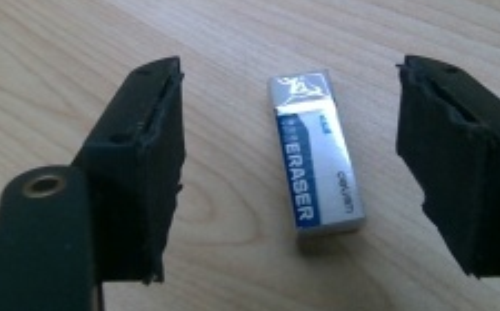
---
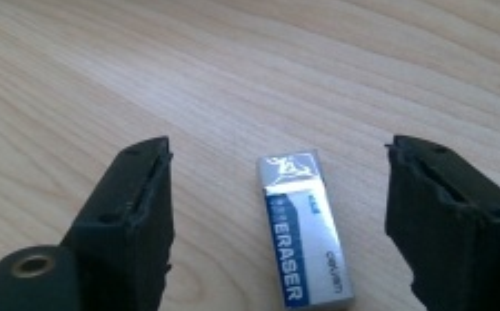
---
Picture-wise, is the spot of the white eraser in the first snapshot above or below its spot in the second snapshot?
above

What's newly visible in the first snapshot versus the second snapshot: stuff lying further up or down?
down

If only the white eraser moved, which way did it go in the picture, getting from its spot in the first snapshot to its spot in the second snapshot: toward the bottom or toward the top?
toward the bottom

